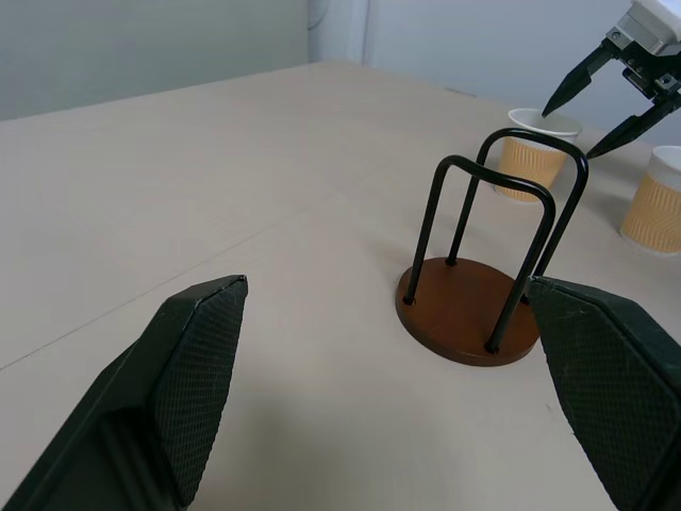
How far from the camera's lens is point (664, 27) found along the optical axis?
0.961 ft

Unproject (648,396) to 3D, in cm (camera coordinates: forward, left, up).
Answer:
(6.2, -4.7, -2.1)

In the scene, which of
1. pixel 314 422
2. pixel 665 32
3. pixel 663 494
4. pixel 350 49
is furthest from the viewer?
pixel 350 49

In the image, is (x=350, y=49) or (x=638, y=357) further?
(x=350, y=49)

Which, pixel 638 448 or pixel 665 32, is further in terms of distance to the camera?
pixel 665 32

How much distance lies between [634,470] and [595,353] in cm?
1.9

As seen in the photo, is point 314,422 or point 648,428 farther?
point 314,422

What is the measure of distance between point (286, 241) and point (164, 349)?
0.28 metres

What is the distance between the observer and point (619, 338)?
69mm

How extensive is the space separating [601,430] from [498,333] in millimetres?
167

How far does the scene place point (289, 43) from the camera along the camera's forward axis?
0.94 meters

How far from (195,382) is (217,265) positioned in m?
0.25

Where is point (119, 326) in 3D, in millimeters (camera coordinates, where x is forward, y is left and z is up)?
(264, 139, -43)

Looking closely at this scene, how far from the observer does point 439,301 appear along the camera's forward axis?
27.8 cm

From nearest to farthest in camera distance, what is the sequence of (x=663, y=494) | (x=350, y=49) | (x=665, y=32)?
(x=663, y=494), (x=665, y=32), (x=350, y=49)

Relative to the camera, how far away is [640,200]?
369mm

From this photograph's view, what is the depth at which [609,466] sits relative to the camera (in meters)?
0.07

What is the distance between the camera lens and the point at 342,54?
3.210 ft

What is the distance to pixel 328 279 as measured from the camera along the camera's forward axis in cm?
30.8

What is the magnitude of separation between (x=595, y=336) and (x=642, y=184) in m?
0.38

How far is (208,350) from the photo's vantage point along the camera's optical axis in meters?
0.08

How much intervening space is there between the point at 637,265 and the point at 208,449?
39.0 centimetres

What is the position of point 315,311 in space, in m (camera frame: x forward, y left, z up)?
(0.281, 0.016, -0.036)
